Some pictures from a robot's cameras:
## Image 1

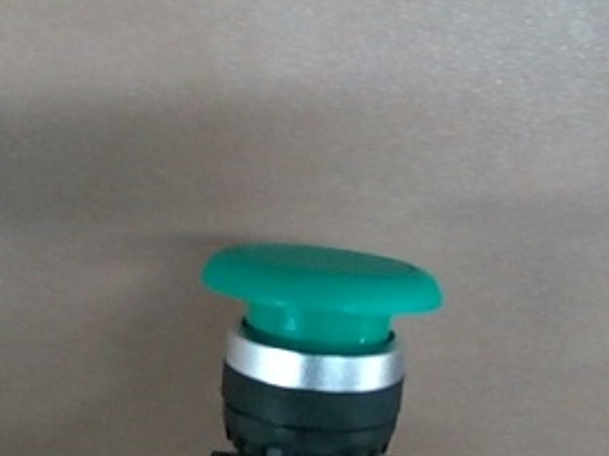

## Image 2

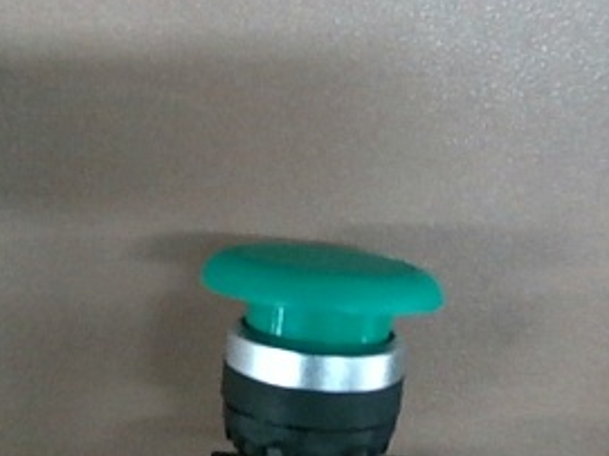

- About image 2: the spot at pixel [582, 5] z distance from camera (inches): 6.2
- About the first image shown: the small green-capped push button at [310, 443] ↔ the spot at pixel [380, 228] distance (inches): 3.2
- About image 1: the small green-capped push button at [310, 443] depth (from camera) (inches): 5.1
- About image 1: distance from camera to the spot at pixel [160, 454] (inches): 8.3
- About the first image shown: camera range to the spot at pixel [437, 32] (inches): 7.6
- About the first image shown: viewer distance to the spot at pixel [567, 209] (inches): 7.9
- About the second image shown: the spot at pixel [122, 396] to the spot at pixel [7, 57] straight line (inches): 2.7
